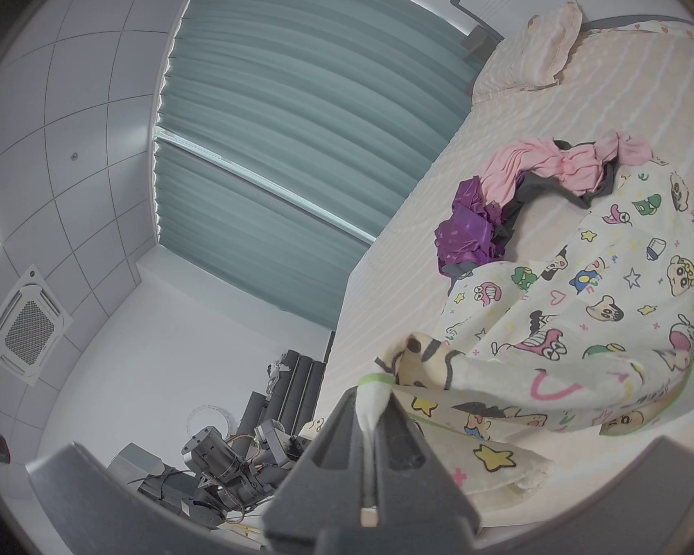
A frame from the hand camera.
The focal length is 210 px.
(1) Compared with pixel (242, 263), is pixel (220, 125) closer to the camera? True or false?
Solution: True.
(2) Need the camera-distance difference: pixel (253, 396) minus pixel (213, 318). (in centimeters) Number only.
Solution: -42
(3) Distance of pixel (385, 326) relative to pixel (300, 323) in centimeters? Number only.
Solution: 227
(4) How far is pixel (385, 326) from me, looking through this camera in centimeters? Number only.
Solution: 74
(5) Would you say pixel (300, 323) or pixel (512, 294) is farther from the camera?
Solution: pixel (300, 323)
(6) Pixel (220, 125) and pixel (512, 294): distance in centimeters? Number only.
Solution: 219
